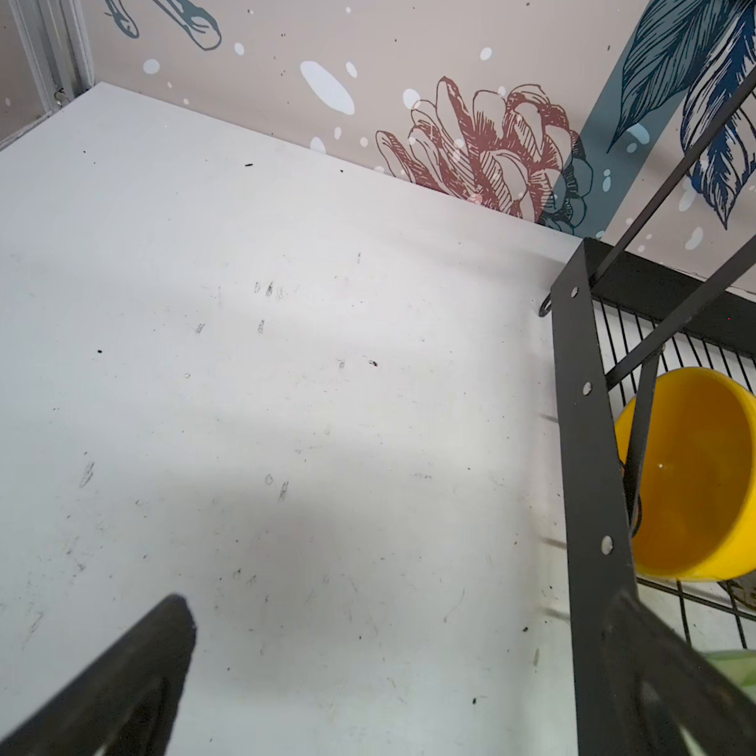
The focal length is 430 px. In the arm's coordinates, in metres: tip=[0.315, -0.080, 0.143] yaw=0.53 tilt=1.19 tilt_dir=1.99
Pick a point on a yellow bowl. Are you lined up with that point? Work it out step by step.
Yellow bowl: pixel (722, 486)
Spot straight below the gripper: (312, 688)
Offset right in the picture ≈ 0.202 m
Offset up in the picture ≈ 0.080 m
Picture right, in the arm's axes = (cos(yaw), sin(yaw)) = (cos(0.53), sin(0.53)) = (0.863, 0.506)
Picture up, in the arm's axes = (-sin(yaw), cos(yaw)) = (-0.506, 0.863)
Move = offset right × picture right + offset up × picture up = 0.202 × (0.863, 0.506) + 0.080 × (-0.506, 0.863) = (0.134, 0.171) m
Target = tip + move = (0.315, -0.080) + (0.134, 0.171) = (0.449, 0.091) m
Distance to move = √(0.134² + 0.171²) = 0.217 m
Lined up (within 0.02 m)? 0.217 ≥ 0.02, so no
